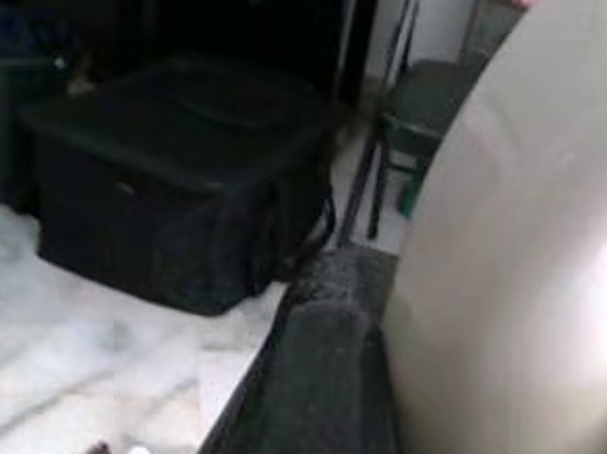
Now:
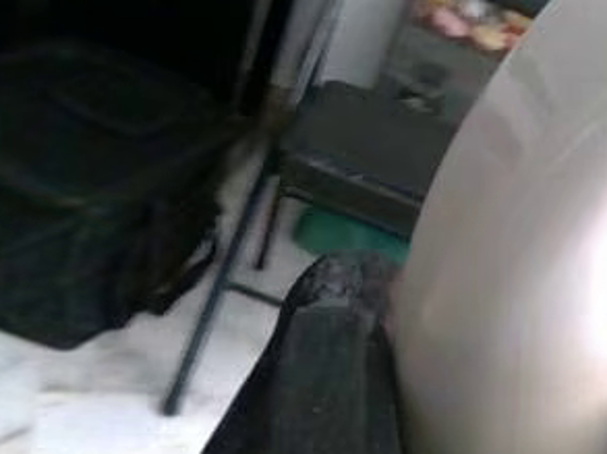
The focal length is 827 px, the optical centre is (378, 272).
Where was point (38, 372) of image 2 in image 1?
[196, 335]
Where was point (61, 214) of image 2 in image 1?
[205, 197]
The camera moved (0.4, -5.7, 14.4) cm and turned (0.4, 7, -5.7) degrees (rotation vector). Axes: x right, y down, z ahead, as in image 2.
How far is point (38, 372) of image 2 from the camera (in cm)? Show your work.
Match in image 1: (196, 335)
Lens distortion: small
Corrected for the turn = (196, 335) rotated by (-0.4, -7, 5.7) degrees = (81, 319)
Shift in y = 319 - 372 = -53 px
Pixels from centre = 319 - 272 = 47 px
Depth = (focal length * move down - pixels from centre * move ahead) / shift = (827 * (-5.7) - 47 * 14.4) / (-53) = (-4713.9 - 676.8) / (-53) = -5390.7 / (-53) = 101.7 cm
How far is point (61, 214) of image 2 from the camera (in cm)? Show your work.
Match in image 1: (205, 197)
Lens distortion: small
Corrected for the turn = (205, 197) rotated by (-0.4, -7, 5.7) degrees = (105, 178)
Shift in x = 105 - 61 = 44 px
Pixels from centre = 105 - 378 = -273 px
Depth = (focal length * move right - pixels from centre * move ahead) / shift = (827 * 0.4 - (-273) * 14.4) / 44 = (330.8 - (-3931.2)) / 44 = 4262 / 44 = 96.9 cm
